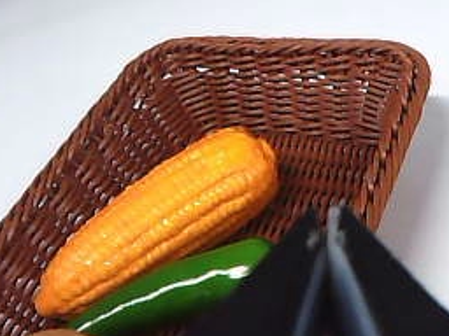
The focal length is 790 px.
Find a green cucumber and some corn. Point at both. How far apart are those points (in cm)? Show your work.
Green cucumber: at (179, 289), depth ≈ 37.6 cm
Corn: at (186, 205), depth ≈ 40.0 cm
Gap in the image plane ≈ 3.6 cm
Depth gap = 40.0 − 37.6 = 2.4 cm
Straight-line distance = √(gap in the image plane² + depth gap²) = √(3.6² + 2.4²) = 4.3 cm
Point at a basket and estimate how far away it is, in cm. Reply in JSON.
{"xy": [335, 105], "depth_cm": 46.8}
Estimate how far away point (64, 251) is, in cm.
39.3
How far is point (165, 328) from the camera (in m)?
0.39
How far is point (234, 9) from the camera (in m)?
0.66
